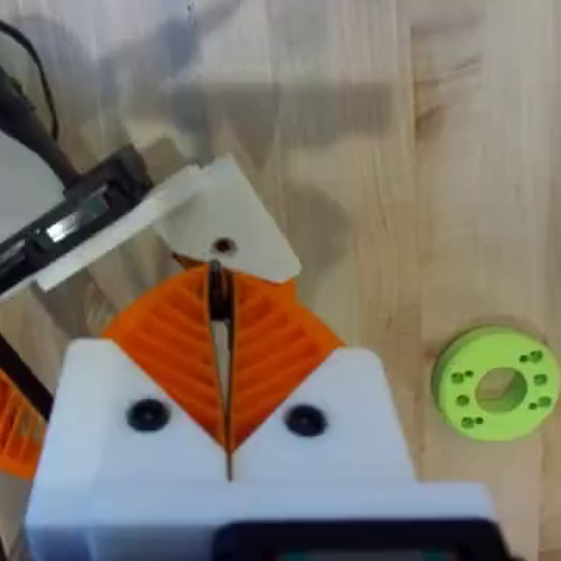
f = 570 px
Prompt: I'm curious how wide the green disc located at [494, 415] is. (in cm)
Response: I'd say 8.6cm.

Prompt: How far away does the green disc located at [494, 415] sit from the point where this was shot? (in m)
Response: Around 0.420m.

